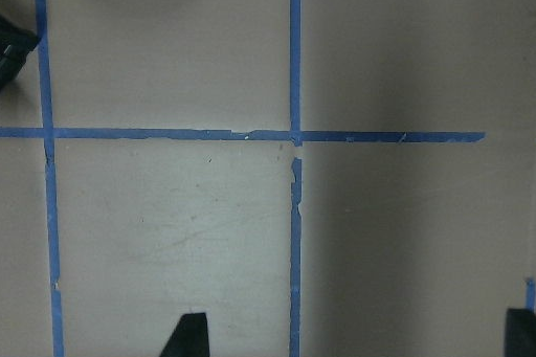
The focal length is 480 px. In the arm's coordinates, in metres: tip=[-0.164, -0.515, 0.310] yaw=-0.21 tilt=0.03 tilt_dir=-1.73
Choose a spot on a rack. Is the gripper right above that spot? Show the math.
Rack: at (0, 44)
Going straight down, the gripper lands at: (326, 161)
Offset right in the picture ≈ -0.303 m
Offset up in the picture ≈ 0.118 m
Picture right, in the arm's axes = (cos(yaw), sin(yaw)) = (cos(-0.21), sin(-0.21)) = (0.978, -0.208)
Picture up, in the arm's axes = (-sin(yaw), cos(yaw)) = (0.208, 0.978)
Move = offset right · picture right + offset up · picture up = -0.303 · (0.978, -0.208) + 0.118 · (0.208, 0.978) = (-0.272, 0.178) m
Target = tip + move = (-0.164, -0.515) + (-0.272, 0.178) = (-0.436, -0.337) m
Length of the move = √((-0.272)² + 0.178²) = 0.325 m
Lined up (within 0.02 m)? 0.325 ≥ 0.02, so no
